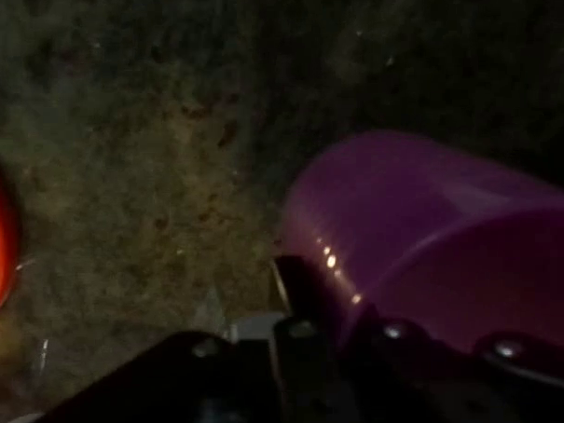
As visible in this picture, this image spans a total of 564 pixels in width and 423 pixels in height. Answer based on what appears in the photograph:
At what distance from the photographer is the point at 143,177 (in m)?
0.232

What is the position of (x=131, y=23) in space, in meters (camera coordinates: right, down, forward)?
(-0.048, -0.060, 0.214)

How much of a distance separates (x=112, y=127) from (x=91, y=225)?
0.036 m

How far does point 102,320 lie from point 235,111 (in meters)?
0.092

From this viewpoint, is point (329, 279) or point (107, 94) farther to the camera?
point (107, 94)

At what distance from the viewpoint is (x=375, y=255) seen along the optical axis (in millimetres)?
150

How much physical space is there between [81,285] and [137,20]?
9.6 cm

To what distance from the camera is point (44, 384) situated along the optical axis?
25.3 centimetres

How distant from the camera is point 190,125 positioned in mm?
230

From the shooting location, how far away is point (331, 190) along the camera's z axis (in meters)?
0.185

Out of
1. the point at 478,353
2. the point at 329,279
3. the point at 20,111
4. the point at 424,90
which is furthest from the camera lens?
the point at 424,90

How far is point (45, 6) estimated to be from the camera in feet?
0.679

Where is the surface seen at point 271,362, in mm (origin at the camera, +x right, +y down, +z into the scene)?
(-2, 28, 125)

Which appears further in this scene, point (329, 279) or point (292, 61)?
point (292, 61)

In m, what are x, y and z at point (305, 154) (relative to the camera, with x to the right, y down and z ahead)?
(0.008, -0.020, 0.242)

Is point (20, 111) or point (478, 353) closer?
point (478, 353)

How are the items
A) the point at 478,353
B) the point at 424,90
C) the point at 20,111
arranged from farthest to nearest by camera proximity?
the point at 424,90 > the point at 20,111 > the point at 478,353

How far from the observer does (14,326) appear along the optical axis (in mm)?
242

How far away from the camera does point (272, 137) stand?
238 millimetres

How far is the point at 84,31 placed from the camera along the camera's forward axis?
0.695 feet

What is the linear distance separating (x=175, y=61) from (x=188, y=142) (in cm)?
2.7

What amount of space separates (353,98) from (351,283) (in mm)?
106

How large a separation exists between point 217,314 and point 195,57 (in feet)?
0.315
